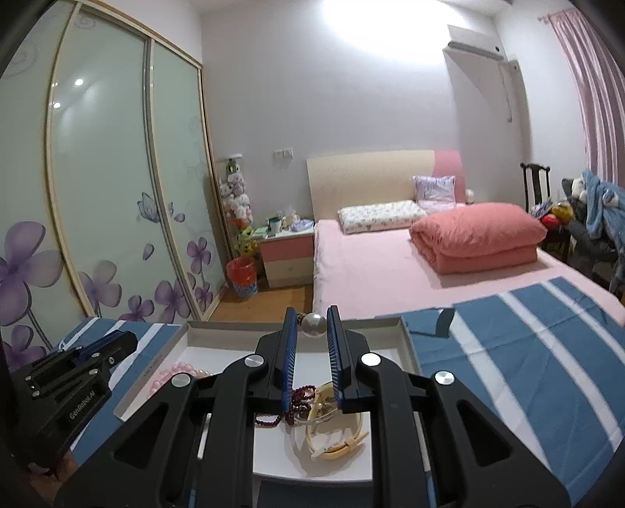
I want the one farther from the camera, the spot at (386, 227) or the spot at (268, 205).
Answer:
spot at (268, 205)
I want the one farther from the camera, the spot at (418, 341) or the spot at (309, 271).
Answer:
spot at (309, 271)
I want the one farther from the camera, the spot at (380, 237) or the spot at (416, 155).
Answer:
spot at (416, 155)
Kindly provide the distance between the spot at (416, 155) and the spot at (268, 205). I need it in metres. Digits only.
Answer:
1.44
